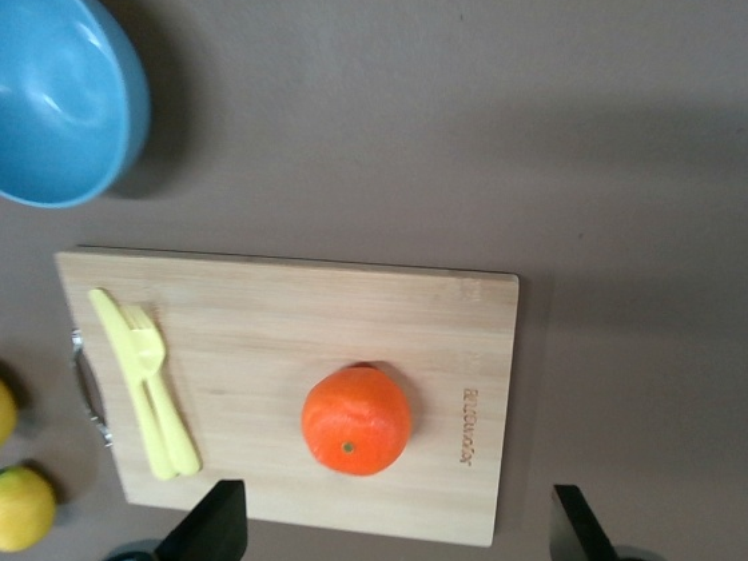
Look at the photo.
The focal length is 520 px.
### If each were laid down on its own shelf, which would need the shorter shelf, the wooden cutting board at pixel (266, 337) or the orange at pixel (354, 420)?
The orange.

### If a gripper carried one of them right in front of its camera, which would leave less of the scene visible, the wooden cutting board at pixel (266, 337) or the orange at pixel (354, 420)?
The wooden cutting board.

